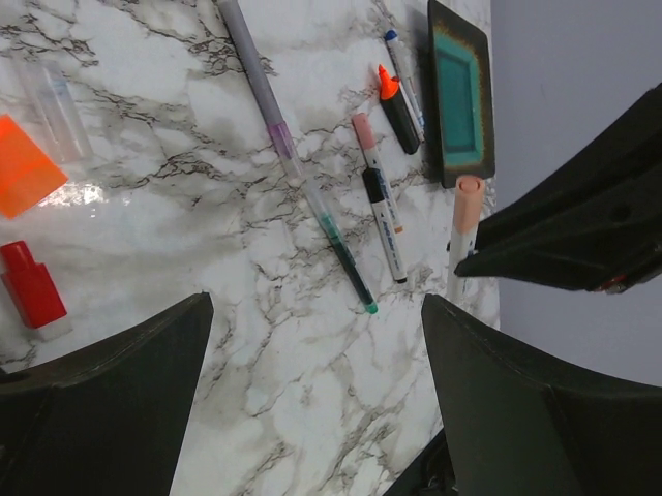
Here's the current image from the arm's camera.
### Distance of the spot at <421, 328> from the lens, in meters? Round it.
0.47 meters

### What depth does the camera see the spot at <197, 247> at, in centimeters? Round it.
23 centimeters

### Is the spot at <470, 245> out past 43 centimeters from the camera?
No

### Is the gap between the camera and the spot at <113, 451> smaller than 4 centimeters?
No

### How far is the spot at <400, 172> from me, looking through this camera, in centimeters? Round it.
43 centimeters

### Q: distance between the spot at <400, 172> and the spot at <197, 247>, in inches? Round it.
10 inches

